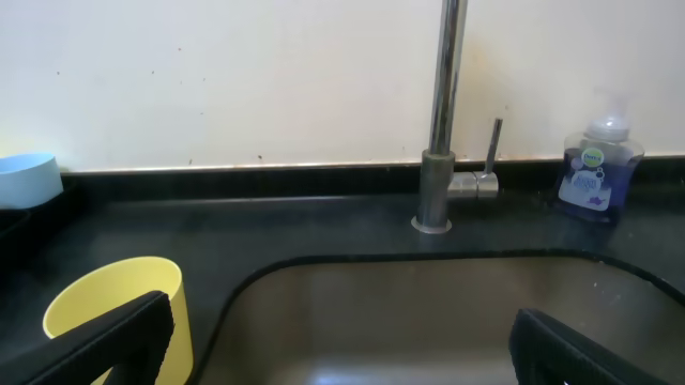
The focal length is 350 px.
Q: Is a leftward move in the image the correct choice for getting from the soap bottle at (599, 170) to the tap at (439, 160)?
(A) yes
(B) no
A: (A)
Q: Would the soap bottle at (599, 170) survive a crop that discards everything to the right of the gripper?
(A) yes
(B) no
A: (B)
